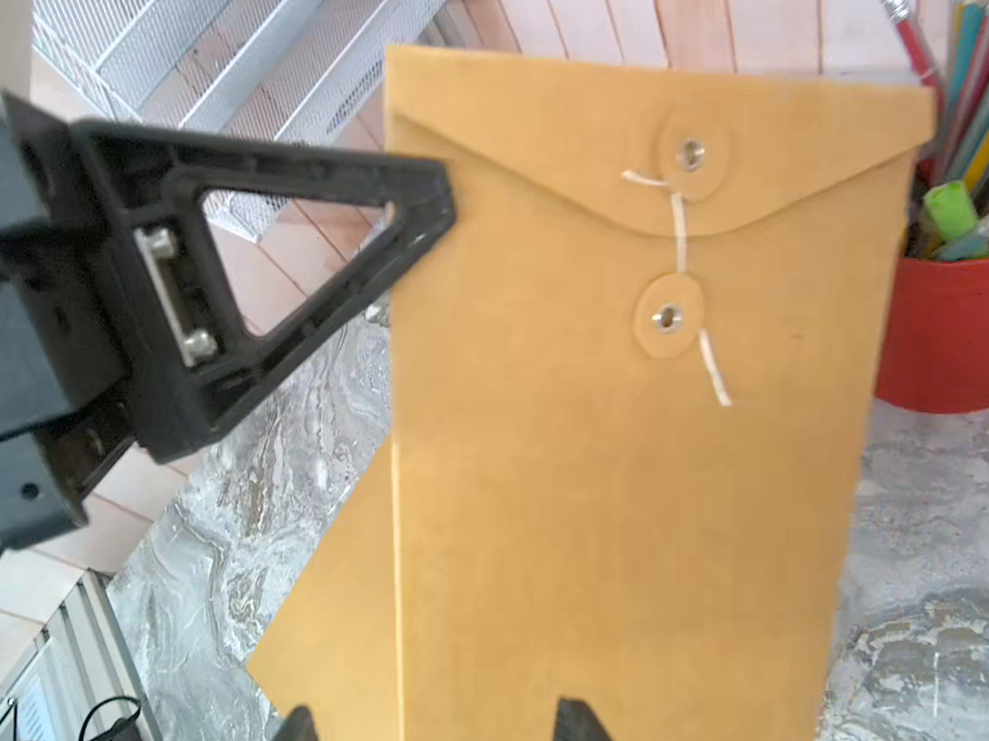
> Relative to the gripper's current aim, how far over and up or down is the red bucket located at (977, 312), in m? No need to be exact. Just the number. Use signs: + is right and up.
0.23, 0.00
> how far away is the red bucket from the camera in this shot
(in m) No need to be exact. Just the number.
0.26
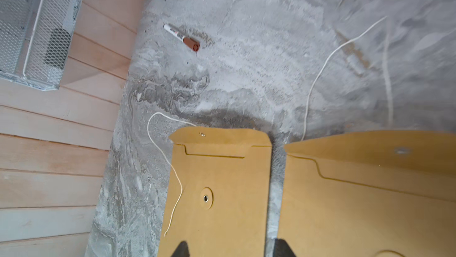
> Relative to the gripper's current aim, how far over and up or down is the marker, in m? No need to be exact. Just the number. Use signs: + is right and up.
-0.07, 0.06
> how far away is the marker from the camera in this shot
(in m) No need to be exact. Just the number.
0.35
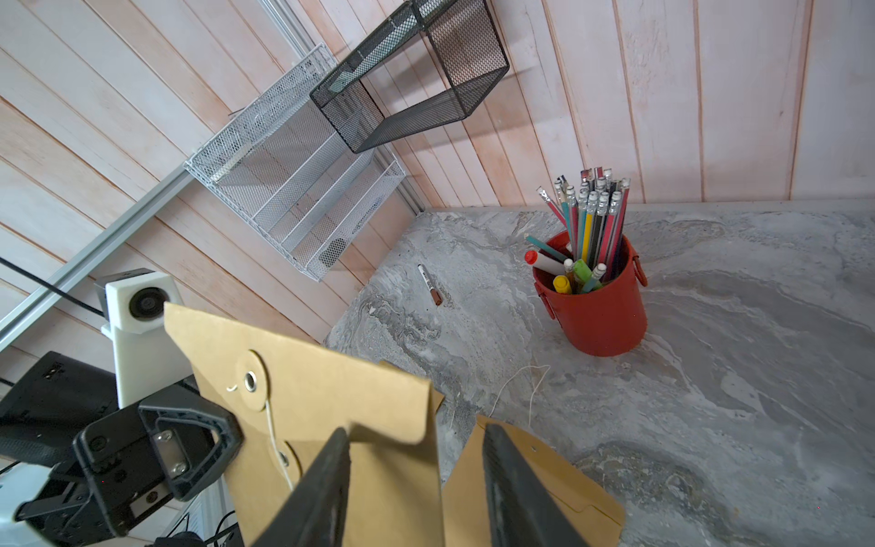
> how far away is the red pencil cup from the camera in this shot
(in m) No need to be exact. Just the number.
0.33
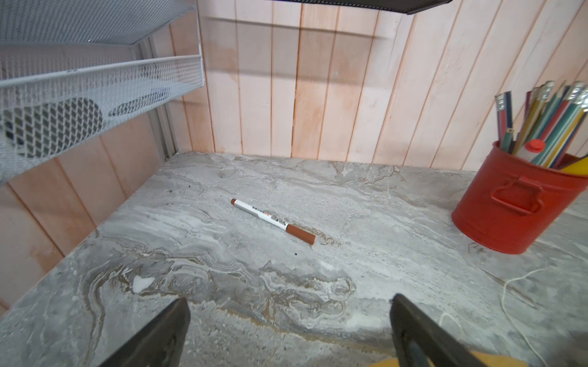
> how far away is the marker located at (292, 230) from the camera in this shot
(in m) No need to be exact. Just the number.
0.28
